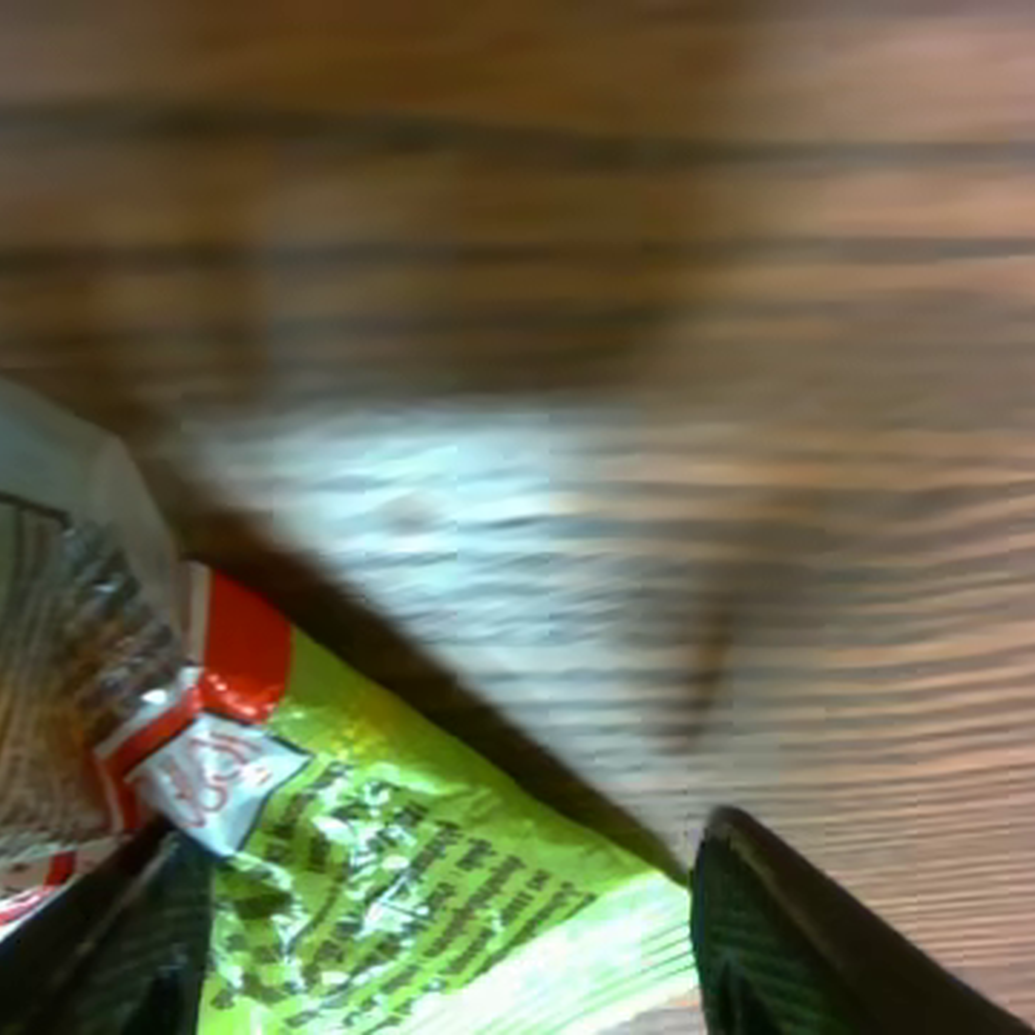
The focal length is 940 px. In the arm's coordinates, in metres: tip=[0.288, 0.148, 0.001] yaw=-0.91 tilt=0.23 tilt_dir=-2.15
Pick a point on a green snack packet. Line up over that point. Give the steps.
Green snack packet: pixel (429, 909)
Where the gripper would land: (444, 821)
Error right in the picture ≈ -0.002 m
Error up in the picture ≈ -0.014 m
Picture right, in the arm's axes = (cos(yaw), sin(yaw)) = (cos(-0.91), sin(-0.91)) = (0.614, -0.790)
Picture up, in the arm's axes = (-sin(yaw), cos(yaw)) = (0.790, 0.614)
Move = error right × picture right + error up × picture up = -0.002 × (0.614, -0.790) + (-0.014) × (0.790, 0.614) = (-0.012, -0.007) m
New position = tip + move = (0.288, 0.148) + (-0.012, -0.007) = (0.276, 0.141) m
Distance to move = √((-0.012)² + (-0.007)²) = 0.014 m
Already lined up (within 0.02 m)? 0.014 < 0.02, so yes
